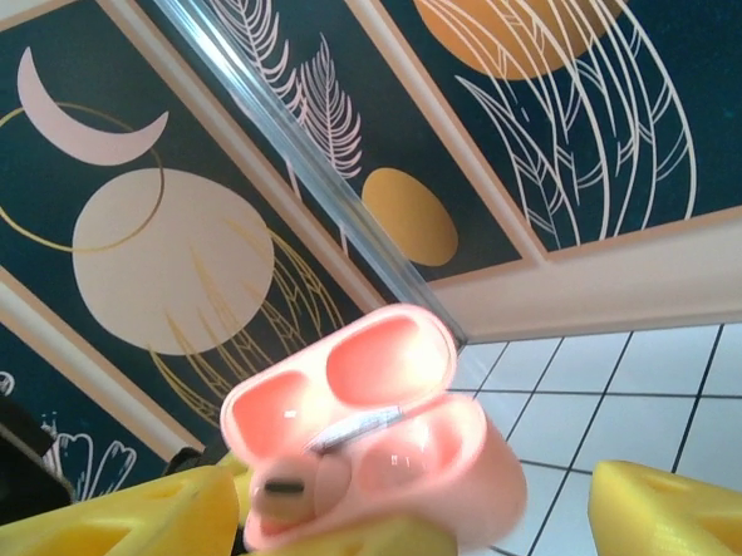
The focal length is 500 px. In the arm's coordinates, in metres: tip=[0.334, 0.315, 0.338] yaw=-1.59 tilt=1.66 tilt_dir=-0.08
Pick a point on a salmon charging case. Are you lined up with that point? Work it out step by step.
Salmon charging case: at (377, 465)
Going straight down, the gripper lands at: (415, 492)
Offset right in the image ≈ -0.006 m
Offset up in the image ≈ 0.009 m
Image right, in the arm's axes = (cos(yaw), sin(yaw)) = (cos(-1.59), sin(-1.59)) = (-0.019, -1.000)
Image up, in the arm's axes = (-sin(yaw), cos(yaw)) = (1.000, -0.019)
Move = offset right × image right + offset up × image up = -0.006 × (-0.019, -1.000) + 0.009 × (1.000, -0.019) = (0.009, 0.006) m
Target = tip + move = (0.334, 0.315) + (0.009, 0.006) = (0.343, 0.321) m
Distance to move = √(0.009² + 0.006²) = 0.011 m
Lined up (within 0.02 m)? 0.011 < 0.02, so yes
